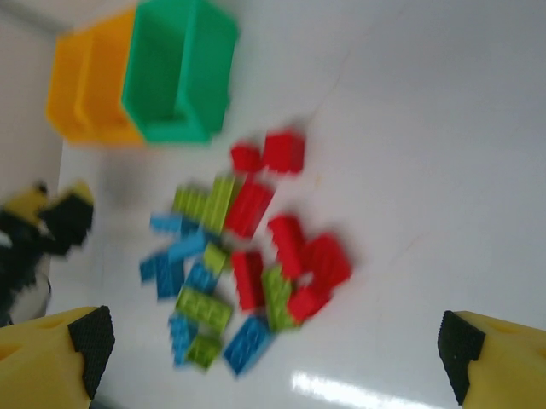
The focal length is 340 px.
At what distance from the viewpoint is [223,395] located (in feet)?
1.271

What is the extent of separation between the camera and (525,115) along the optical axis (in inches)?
9.86

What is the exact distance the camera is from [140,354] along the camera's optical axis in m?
0.481

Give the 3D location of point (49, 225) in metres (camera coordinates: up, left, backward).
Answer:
(-0.024, 0.260, -0.390)

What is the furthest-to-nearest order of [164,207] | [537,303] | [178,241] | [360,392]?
[164,207] → [178,241] → [360,392] → [537,303]

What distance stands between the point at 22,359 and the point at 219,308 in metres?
0.333

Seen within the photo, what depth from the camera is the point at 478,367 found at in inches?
3.05

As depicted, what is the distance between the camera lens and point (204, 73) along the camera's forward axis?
0.389 metres

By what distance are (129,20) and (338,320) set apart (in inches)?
19.17

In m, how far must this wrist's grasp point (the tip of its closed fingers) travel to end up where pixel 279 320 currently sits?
0.261

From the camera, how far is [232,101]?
427 millimetres

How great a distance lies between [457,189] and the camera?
27.2 centimetres

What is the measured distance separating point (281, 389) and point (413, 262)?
0.190 m

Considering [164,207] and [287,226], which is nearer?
[287,226]

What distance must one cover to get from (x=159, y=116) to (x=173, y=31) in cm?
12.3

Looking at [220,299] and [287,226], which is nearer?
[287,226]

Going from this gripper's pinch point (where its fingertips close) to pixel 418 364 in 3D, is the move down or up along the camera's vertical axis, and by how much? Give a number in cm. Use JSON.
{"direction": "down", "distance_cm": 9.9}

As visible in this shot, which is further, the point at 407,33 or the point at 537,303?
the point at 407,33

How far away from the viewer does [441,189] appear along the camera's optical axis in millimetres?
279

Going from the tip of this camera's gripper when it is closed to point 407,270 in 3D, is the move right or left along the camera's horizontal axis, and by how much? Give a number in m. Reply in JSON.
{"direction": "right", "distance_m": 0.116}

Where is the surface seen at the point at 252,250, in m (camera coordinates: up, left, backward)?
(-0.050, 0.021, -0.364)

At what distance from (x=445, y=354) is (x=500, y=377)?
2.2cm

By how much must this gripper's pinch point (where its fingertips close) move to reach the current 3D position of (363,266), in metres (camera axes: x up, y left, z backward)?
(-0.024, -0.083, -0.216)

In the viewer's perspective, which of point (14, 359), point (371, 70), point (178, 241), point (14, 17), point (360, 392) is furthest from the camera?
point (14, 17)

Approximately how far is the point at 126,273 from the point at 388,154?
423 mm

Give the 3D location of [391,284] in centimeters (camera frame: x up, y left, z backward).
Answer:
(-7.0, -10.5, -29.4)

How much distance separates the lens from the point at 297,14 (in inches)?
15.08
